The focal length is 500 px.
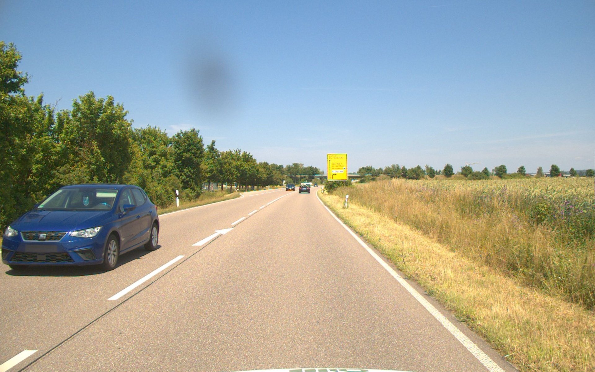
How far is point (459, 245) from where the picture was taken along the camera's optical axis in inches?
509

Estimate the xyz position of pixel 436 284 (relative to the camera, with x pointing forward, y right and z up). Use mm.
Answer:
(7462, 1993, -1443)

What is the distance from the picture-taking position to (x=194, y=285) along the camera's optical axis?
7.55m

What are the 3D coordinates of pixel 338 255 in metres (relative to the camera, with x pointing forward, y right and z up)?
(10.78, 0.78, -1.49)

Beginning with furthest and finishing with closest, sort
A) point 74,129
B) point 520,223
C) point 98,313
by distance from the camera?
1. point 74,129
2. point 520,223
3. point 98,313

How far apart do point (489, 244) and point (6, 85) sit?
1465cm

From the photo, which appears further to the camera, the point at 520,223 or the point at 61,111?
the point at 61,111

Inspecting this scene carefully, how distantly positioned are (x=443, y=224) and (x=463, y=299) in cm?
871

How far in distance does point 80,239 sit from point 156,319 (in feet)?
14.1

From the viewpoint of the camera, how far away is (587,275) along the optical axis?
734cm

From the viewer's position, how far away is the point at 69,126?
869 inches

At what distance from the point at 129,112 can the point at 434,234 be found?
16332 mm

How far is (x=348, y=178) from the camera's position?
224 feet

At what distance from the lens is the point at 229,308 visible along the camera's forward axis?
6.19 m

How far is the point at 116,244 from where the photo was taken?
9335 mm

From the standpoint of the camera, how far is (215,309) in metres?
6.03

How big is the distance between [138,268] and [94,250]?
100cm

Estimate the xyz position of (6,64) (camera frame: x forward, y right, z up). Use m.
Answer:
(14.82, -8.77, 3.36)

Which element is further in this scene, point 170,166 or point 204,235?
point 170,166

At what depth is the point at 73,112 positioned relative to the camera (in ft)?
73.5

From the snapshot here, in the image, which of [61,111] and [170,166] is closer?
[61,111]

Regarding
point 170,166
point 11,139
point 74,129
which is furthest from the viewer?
point 170,166

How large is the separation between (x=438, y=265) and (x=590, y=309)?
9.62 ft
